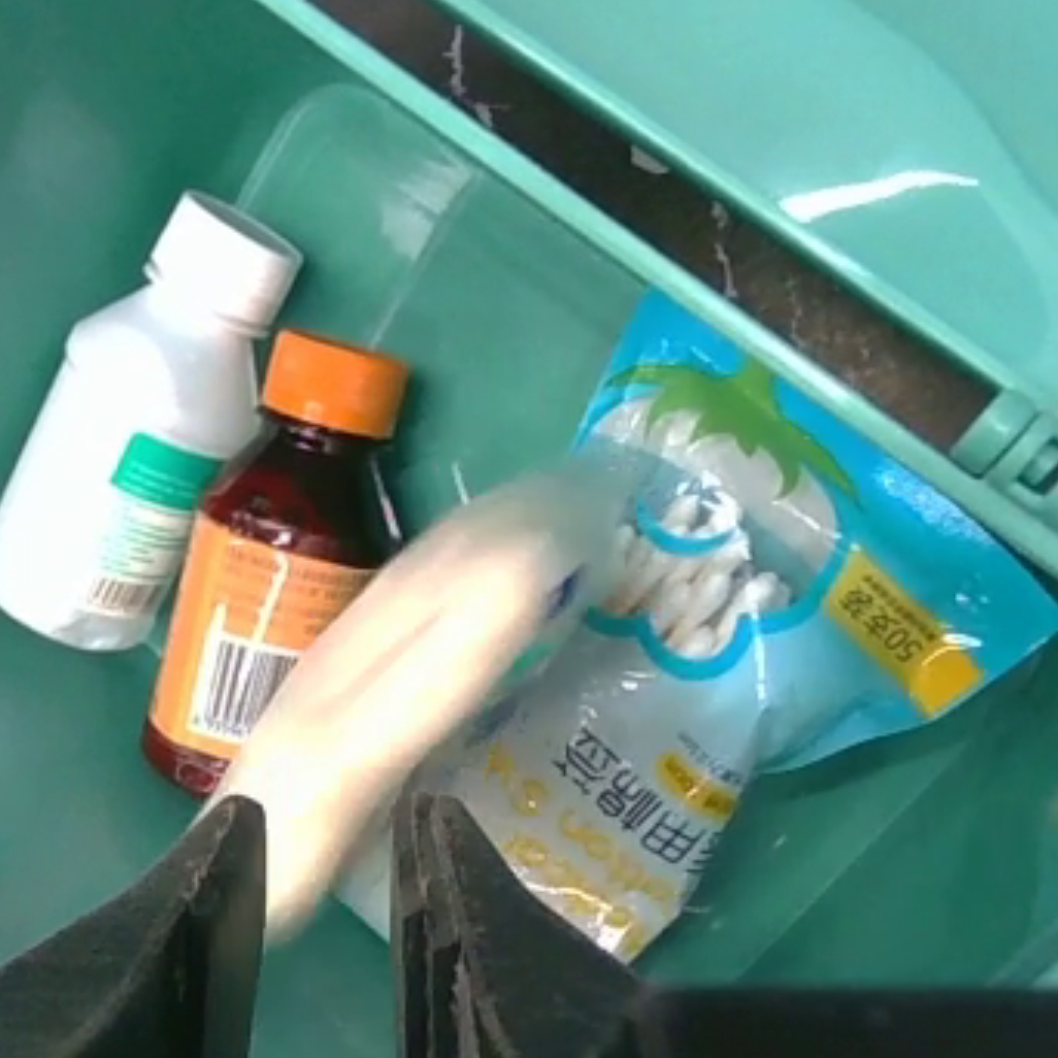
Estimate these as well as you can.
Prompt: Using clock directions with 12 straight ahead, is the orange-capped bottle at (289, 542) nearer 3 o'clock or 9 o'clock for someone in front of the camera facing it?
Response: 3 o'clock

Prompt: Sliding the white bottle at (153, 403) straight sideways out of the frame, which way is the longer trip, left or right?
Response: right

